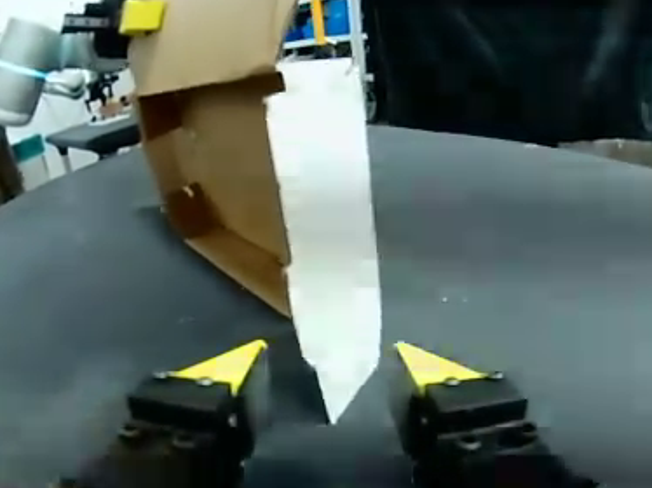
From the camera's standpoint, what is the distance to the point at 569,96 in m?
0.694

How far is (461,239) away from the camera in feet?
0.902

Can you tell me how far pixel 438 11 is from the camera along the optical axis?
77.6 centimetres

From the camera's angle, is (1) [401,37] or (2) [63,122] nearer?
(1) [401,37]

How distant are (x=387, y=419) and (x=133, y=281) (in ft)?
0.711

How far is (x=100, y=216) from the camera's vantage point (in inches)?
15.25

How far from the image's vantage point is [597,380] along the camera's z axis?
0.137 m

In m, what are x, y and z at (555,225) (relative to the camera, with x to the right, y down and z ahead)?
(0.200, -0.011, 0.275)

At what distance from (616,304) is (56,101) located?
9.649ft

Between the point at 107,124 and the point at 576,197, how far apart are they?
1.705 meters

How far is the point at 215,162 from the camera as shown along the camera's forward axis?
27.1 centimetres

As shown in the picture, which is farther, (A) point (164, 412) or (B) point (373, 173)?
(B) point (373, 173)

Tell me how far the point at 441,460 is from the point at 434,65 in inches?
38.51

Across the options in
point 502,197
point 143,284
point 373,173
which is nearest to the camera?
point 143,284

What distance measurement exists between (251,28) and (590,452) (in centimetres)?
23.1

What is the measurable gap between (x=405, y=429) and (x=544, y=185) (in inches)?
14.15

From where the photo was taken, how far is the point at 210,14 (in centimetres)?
15.0

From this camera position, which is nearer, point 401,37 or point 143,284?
point 143,284

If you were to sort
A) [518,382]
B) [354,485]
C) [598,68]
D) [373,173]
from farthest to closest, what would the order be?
[598,68], [373,173], [518,382], [354,485]

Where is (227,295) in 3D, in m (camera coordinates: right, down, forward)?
(-0.066, 0.036, 0.239)

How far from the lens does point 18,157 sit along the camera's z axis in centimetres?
185.1

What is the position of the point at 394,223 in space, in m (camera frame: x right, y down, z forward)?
(0.059, -0.017, 0.309)

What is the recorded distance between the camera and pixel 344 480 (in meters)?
0.123
